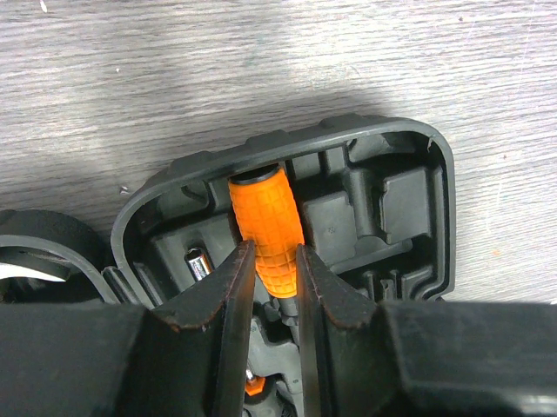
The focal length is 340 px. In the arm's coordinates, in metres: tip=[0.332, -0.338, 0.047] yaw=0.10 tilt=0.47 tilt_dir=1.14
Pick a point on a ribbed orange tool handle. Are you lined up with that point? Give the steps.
Ribbed orange tool handle: at (267, 217)
Where the gripper would land: (273, 248)
Gap right in the picture ~ -0.003 m
Gap up in the picture ~ 0.017 m
Picture right, in the arm's axes = (cos(yaw), sin(yaw)) = (cos(0.10), sin(0.10)) = (0.995, 0.100)
Picture up, in the arm's axes = (-sin(yaw), cos(yaw)) = (-0.100, 0.995)
Move = gap right * picture right + gap up * picture up = -0.003 * (0.995, 0.100) + 0.017 * (-0.100, 0.995) = (-0.005, 0.017) m
Target = tip + move = (0.332, -0.338) + (-0.005, 0.017) = (0.327, -0.321) m
Distance to move = sqrt((-0.005)**2 + 0.017**2) = 0.018 m
Lined up (within 0.02 m)? 0.018 < 0.02, so yes
